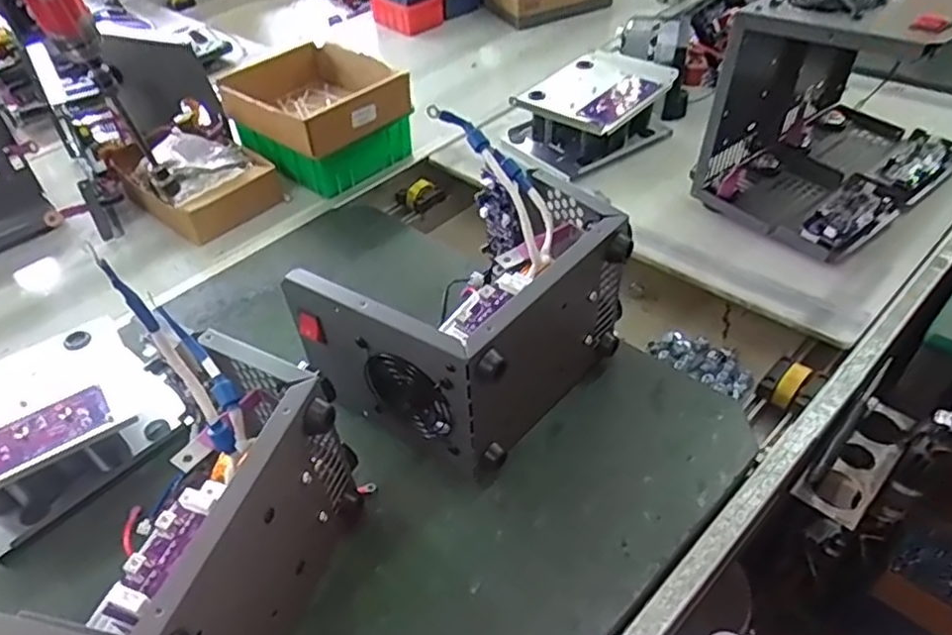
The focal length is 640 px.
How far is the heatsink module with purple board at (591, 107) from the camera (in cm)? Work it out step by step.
Opposite edges: (512, 147), (677, 70)
Physical size ≈ 25.5 cm
Apparent size = √((677 − 512)² + (147 − 70)²) = 182 px
Depth = focal length × physical size ÷ apparent size = 640 × 25.5 ÷ 182 = 89.7 cm
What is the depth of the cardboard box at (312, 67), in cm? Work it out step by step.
Opposite edges: (253, 130), (404, 71)
Physical size ≈ 21.8 cm
Apparent size = √((404 − 253)² + (130 − 71)²) = 162 px
Depth = focal length × physical size ÷ apparent size = 640 × 21.8 ÷ 162 = 86.1 cm
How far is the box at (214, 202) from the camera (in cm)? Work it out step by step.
Opposite edges: (124, 193), (283, 197)
Physical size ≈ 21.7 cm
Apparent size = √((283 − 124)² + (197 − 193)²) = 159 px
Depth = focal length × physical size ÷ apparent size = 640 × 21.7 ÷ 159 = 87.3 cm
